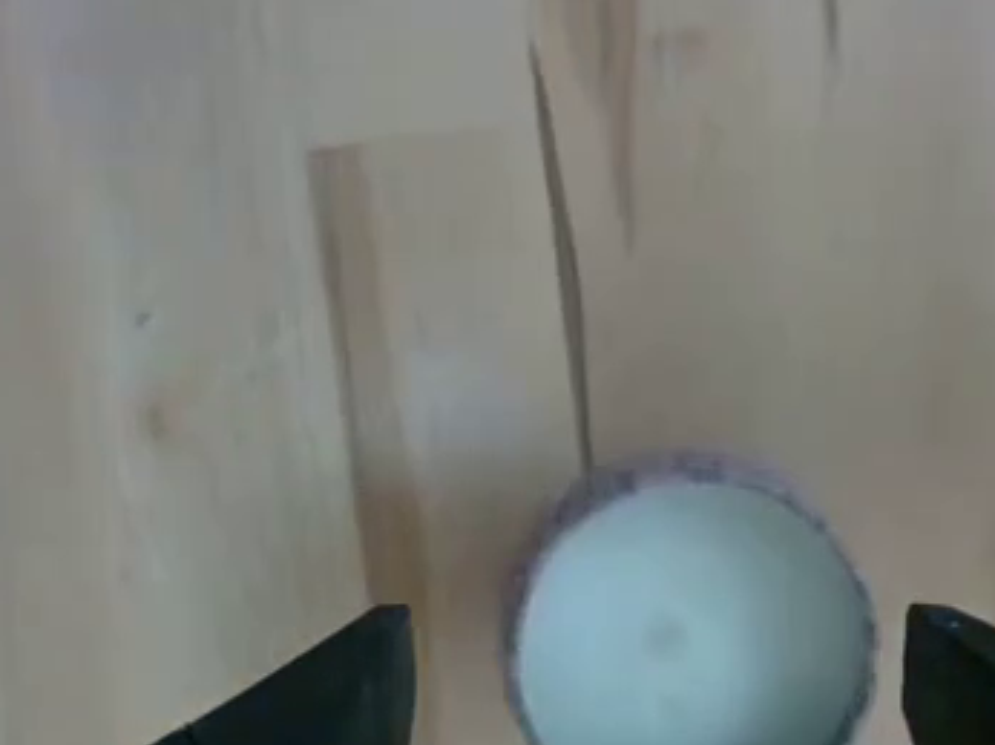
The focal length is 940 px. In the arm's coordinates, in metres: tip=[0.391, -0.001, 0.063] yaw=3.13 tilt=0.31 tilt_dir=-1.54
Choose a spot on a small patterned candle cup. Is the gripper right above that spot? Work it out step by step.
Small patterned candle cup: at (691, 648)
Going straight down, the gripper lands at: (661, 596)
Error right in the picture ≈ 0.005 m
Error up in the picture ≈ -0.009 m
Picture right, in the arm's axes = (cos(yaw), sin(yaw)) = (cos(3.13), sin(3.13)) = (-1.000, 0.012)
Picture up, in the arm's axes = (-sin(yaw), cos(yaw)) = (-0.012, -1.000)
Move = error right × picture right + error up × picture up = 0.005 × (-1.000, 0.012) + (-0.009) × (-0.012, -1.000) = (-0.005, 0.009) m
New position = tip + move = (0.391, -0.001) + (-0.005, 0.009) = (0.386, 0.008) m
Length of the move = √((-0.005)² + 0.009²) = 0.010 m
Lined up (within 0.02 m)? 0.010 < 0.02, so yes
